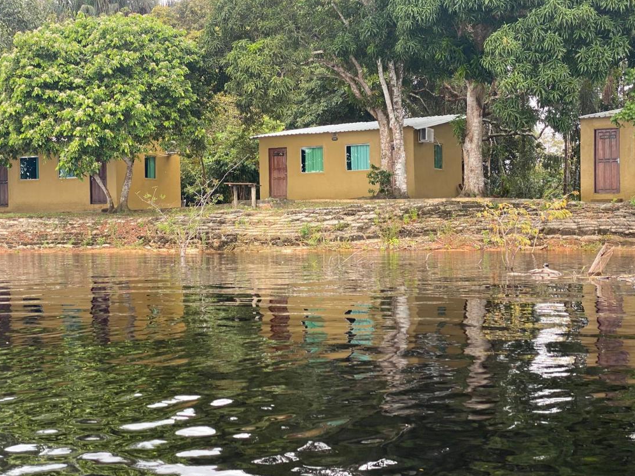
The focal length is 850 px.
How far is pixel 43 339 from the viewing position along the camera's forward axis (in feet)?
25.3

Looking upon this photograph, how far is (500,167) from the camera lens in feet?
119

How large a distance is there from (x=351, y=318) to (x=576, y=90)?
18916 millimetres

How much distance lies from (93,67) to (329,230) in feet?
36.4

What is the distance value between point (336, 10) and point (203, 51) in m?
5.65

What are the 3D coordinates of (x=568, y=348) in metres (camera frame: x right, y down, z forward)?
(1.99, 0.88, 6.74)

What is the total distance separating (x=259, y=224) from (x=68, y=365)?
21648 mm

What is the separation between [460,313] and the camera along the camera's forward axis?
9.10m

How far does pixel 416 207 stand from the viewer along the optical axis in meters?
27.0

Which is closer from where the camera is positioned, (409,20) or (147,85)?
(409,20)

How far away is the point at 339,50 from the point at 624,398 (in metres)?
25.2

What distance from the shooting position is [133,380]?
18.9ft

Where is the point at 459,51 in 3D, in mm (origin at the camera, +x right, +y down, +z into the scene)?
(4710, -6177, 28235)

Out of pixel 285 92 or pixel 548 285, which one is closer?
pixel 548 285

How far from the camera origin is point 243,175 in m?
39.1

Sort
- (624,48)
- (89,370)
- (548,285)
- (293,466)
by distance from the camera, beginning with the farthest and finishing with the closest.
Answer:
1. (624,48)
2. (548,285)
3. (89,370)
4. (293,466)

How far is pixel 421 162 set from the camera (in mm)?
33101

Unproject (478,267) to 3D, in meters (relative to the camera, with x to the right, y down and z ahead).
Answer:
(3.18, 0.58, 16.82)

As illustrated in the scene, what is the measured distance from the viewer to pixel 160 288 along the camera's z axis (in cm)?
1307

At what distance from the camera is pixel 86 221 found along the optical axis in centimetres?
3084

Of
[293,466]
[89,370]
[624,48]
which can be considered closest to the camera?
[293,466]

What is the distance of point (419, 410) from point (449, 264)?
13.5 m

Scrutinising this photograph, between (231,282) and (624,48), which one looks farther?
(624,48)
